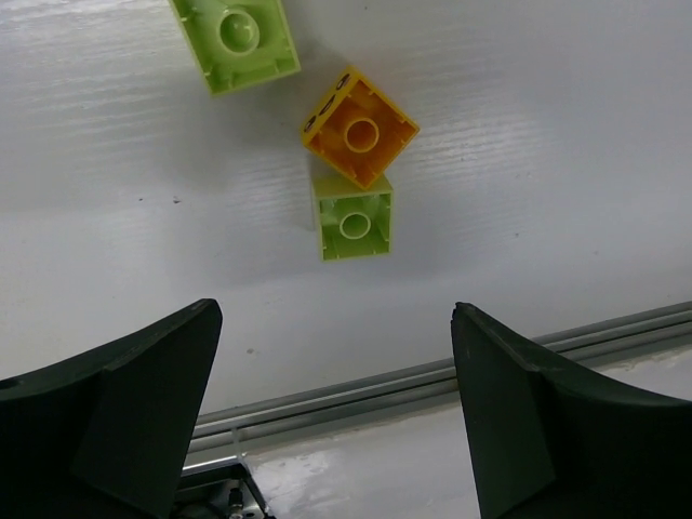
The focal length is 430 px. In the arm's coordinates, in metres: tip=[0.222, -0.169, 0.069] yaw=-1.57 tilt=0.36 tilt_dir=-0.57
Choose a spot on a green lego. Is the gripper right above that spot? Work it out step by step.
Green lego: pixel (241, 42)
Spot straight below the gripper: (309, 234)
Gap right in the picture ≈ -0.020 m
Gap up in the picture ≈ 0.081 m
Picture right, in the arm's axes = (cos(yaw), sin(yaw)) = (cos(-1.57), sin(-1.57)) = (0.001, -1.000)
Picture up, in the arm's axes = (-sin(yaw), cos(yaw)) = (1.000, 0.001)
Move = gap right × picture right + gap up × picture up = -0.020 × (0.001, -1.000) + 0.081 × (1.000, 0.001) = (0.081, 0.020) m
New position = tip + move = (0.222, -0.169) + (0.081, 0.020) = (0.303, -0.149) m
Length of the move = √(0.081² + 0.020²) = 0.083 m
Lined up (within 0.02 m)? 0.083 ≥ 0.02, so no
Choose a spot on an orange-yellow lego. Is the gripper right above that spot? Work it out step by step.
Orange-yellow lego: pixel (357, 129)
Spot straight below the gripper: (309, 234)
Gap right in the picture ≈ 0.019 m
Gap up in the picture ≈ 0.050 m
Picture right, in the arm's axes = (cos(yaw), sin(yaw)) = (cos(-1.57), sin(-1.57)) = (0.001, -1.000)
Picture up, in the arm's axes = (-sin(yaw), cos(yaw)) = (1.000, 0.001)
Move = gap right × picture right + gap up × picture up = 0.019 × (0.001, -1.000) + 0.050 × (1.000, 0.001) = (0.050, -0.019) m
New position = tip + move = (0.222, -0.169) + (0.050, -0.019) = (0.272, -0.188) m
Length of the move = √(0.050² + (-0.019)²) = 0.053 m
Lined up (within 0.02 m)? 0.053 ≥ 0.02, so no
